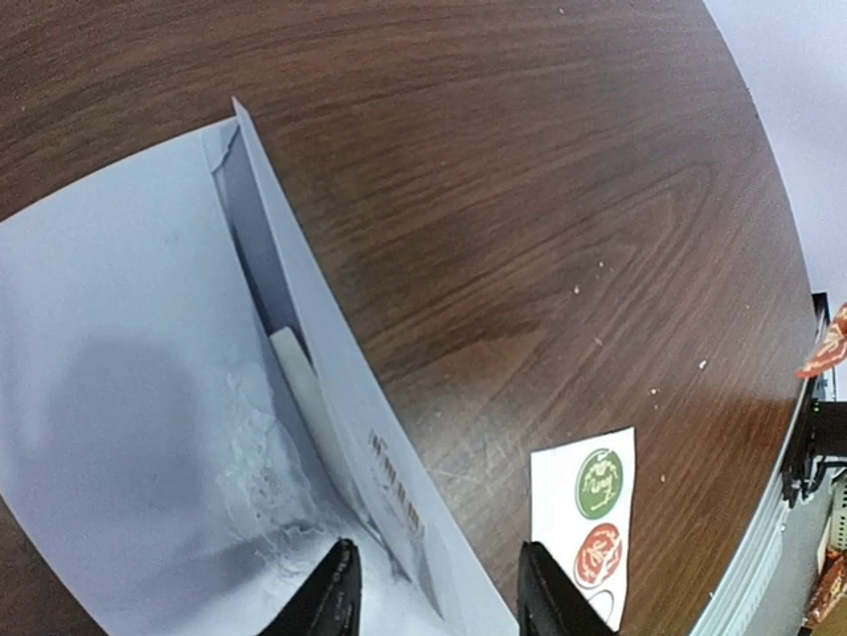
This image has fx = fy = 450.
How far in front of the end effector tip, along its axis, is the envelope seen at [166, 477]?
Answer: 1.0cm.
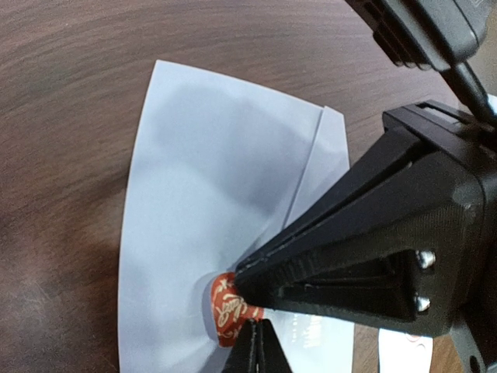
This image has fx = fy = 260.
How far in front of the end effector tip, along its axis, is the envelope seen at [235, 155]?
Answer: 4.6cm.
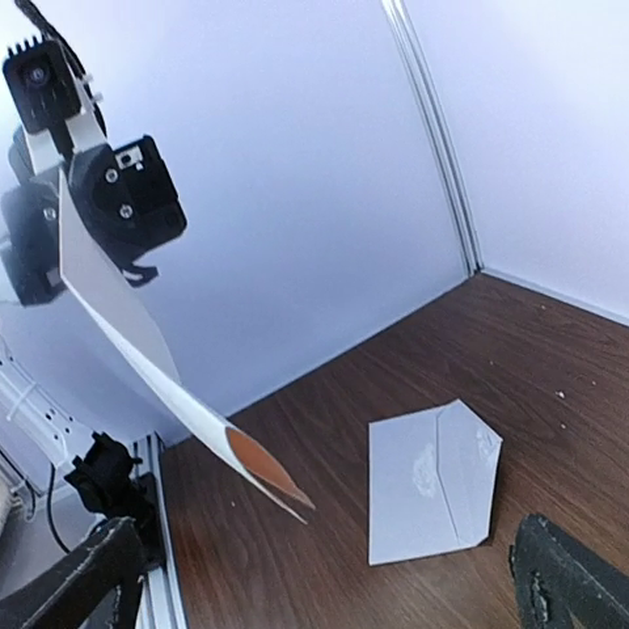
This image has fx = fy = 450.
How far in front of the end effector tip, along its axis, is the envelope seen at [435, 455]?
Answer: 33.0cm.
